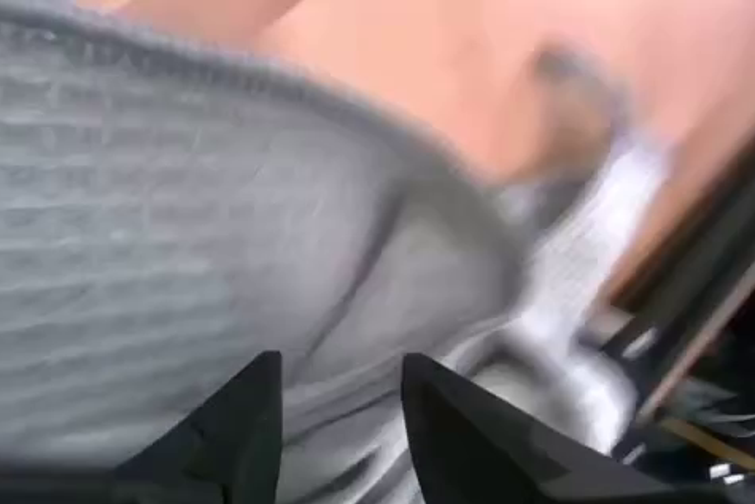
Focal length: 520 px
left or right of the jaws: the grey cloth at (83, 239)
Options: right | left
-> left
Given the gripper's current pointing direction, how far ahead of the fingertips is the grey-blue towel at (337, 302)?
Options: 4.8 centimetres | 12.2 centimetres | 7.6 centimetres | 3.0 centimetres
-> 3.0 centimetres
